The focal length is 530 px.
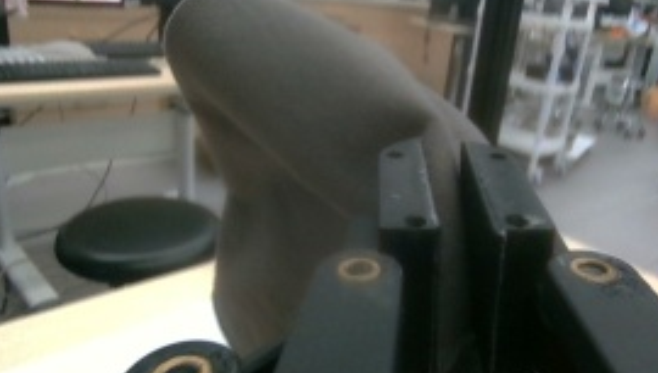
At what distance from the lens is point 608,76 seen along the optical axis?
418.4 centimetres

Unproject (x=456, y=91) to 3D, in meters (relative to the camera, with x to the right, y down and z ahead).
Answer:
(0.805, -0.597, 3.248)

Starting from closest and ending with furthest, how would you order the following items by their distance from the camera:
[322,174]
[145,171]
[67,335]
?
[322,174]
[67,335]
[145,171]

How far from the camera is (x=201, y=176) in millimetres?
2369

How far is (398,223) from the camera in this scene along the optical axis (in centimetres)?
7.9

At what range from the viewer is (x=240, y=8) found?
0.439ft

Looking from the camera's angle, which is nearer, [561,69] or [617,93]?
[561,69]

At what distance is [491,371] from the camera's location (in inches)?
3.29

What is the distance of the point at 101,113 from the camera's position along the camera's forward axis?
5.988ft

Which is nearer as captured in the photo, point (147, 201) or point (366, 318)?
point (366, 318)

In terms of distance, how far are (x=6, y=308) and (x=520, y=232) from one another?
1.728 meters

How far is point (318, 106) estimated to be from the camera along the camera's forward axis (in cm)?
11.8

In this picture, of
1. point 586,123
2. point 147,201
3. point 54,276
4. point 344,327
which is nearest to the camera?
point 344,327

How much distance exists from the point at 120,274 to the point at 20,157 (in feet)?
2.866

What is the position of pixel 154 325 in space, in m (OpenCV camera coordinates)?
(-0.143, 0.115, 0.462)

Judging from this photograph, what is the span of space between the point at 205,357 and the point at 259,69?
0.250 ft

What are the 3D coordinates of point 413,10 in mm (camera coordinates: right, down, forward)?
(505, -1053, 3108)

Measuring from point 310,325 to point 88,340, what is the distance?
0.434 metres

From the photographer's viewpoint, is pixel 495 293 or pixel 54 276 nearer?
pixel 495 293

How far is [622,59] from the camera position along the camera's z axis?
4.291m

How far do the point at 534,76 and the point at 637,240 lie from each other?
3.155 feet

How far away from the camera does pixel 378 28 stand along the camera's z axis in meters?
3.017

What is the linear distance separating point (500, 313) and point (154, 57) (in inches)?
66.55
